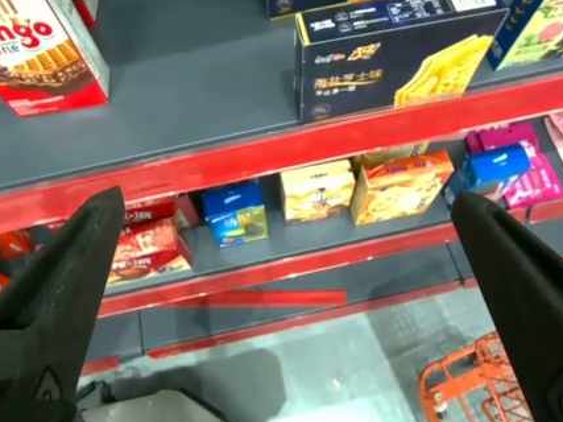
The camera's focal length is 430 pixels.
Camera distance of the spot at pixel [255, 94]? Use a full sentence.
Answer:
The spot at pixel [255, 94] is at a depth of 41.8 cm.
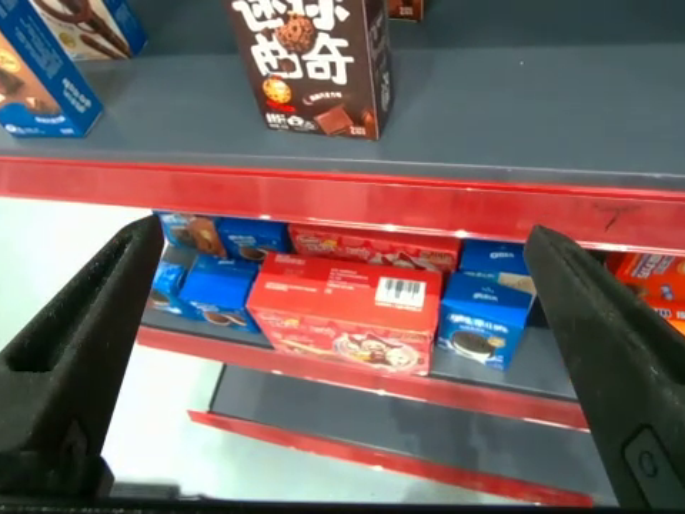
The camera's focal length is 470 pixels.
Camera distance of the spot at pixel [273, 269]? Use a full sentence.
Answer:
The spot at pixel [273, 269] is at a depth of 62.7 cm.
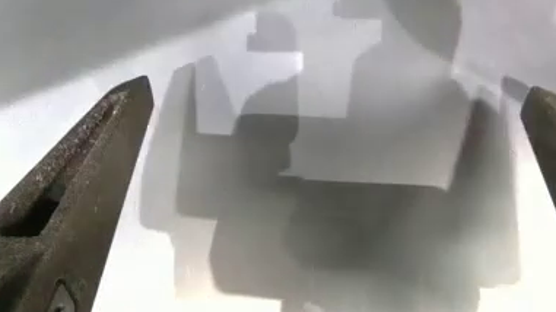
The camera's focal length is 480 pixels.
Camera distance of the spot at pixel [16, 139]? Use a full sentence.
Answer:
The spot at pixel [16, 139] is at a depth of 16.6 cm.
